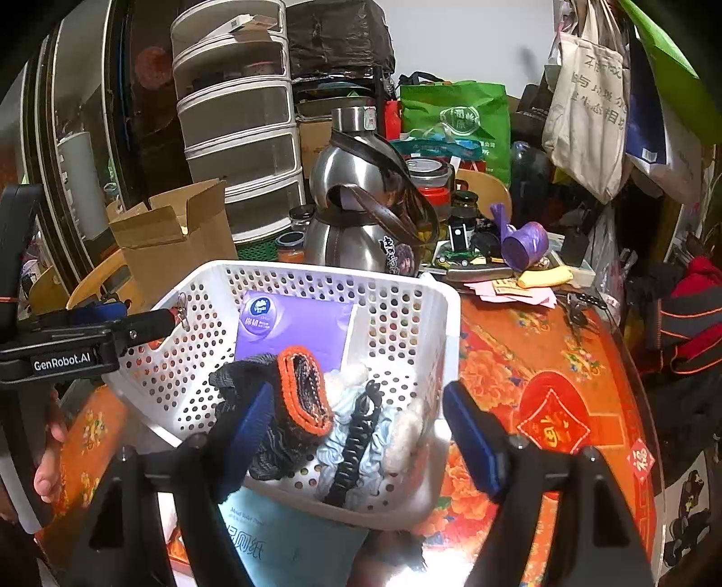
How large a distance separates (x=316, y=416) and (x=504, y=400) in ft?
0.759

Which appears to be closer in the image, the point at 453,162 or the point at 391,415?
the point at 391,415

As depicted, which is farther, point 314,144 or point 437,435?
point 314,144

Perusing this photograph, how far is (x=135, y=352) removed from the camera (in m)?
0.218

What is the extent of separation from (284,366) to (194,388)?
22.3 centimetres

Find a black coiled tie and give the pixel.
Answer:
(357, 434)

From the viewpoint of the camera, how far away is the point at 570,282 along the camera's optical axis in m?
0.433

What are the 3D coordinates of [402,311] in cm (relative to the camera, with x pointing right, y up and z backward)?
(4.5, -0.1, -27.8)

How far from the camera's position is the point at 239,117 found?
1.183 feet

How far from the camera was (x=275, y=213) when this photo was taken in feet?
1.668

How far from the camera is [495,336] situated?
1.173ft

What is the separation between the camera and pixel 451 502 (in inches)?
7.92

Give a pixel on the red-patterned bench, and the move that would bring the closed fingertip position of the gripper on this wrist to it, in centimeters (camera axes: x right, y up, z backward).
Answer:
[542, 384], offset (23.3, -5.8, -15.8)

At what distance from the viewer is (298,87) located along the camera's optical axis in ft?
2.204

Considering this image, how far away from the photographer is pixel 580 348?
1.054ft

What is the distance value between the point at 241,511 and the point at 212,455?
0.169 meters

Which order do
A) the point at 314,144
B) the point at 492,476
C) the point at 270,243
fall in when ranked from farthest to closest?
the point at 314,144 > the point at 270,243 > the point at 492,476

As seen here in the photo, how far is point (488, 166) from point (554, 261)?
47.8cm

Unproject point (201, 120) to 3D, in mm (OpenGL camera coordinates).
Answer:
(-279, 336, -348)
